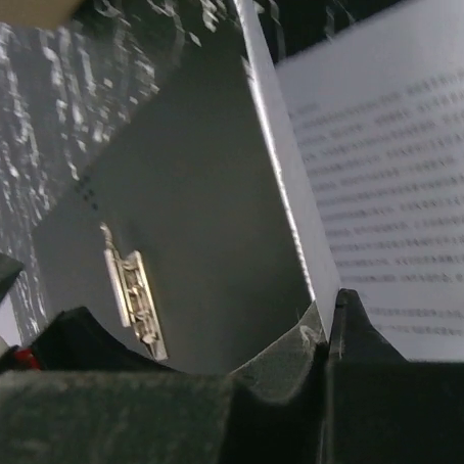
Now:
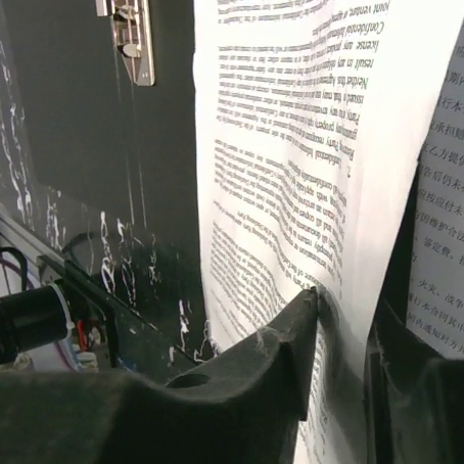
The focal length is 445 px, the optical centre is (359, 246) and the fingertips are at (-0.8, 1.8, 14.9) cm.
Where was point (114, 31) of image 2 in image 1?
[137, 331]
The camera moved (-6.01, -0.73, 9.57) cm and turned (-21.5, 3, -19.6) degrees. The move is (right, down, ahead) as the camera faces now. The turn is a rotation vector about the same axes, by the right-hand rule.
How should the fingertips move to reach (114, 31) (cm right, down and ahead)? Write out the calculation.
Match in image 1: (137, 331)
Lens distortion: small
Without the rotation = (137, 331) rotated by (21.5, -3, 19.6) degrees = (112, 76)
Disparity in y = 76 - 31 = 45 px
Pixels from centre = 76 - 246 = -170 px
Depth = (focal length * move down - pixels from centre * move ahead) / disparity = (445 * (-0.73) - (-170) * 9.57) / 45 = (-324.85 - (-1626.9)) / 45 = 1302.05 / 45 = 28.9 cm
Right of the camera ≈ -16.1 cm
Down from the camera ≈ -14.2 cm
From the fingertips = (right, down, depth) - fingertips = (-16.1, -14.2, 28.9) - (-0.8, 1.8, 14.9) = (-15.3, -16.0, 14.0) cm
Is that point where the fingertips would close? no
